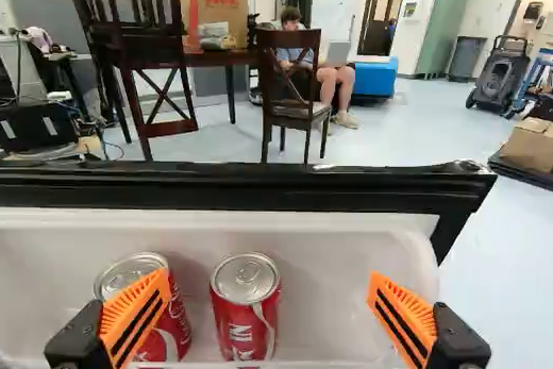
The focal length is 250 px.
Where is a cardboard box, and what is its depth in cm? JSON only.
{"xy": [536, 145], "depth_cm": 188.7}
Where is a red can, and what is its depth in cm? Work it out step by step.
Position in the image: (246, 281)
Edges: (245, 254), (245, 359)
Apparent span = 359 − 254 = 105 px
True span ≈ 8.8 cm
Distance from the camera = focal length × true span / apparent span = 250 × 8.8 / 105 = 21.0 cm
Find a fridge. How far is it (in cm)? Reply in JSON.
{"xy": [23, 241], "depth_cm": 20.9}
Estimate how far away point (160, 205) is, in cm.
19.4
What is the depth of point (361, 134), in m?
2.695
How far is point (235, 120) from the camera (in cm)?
299.1
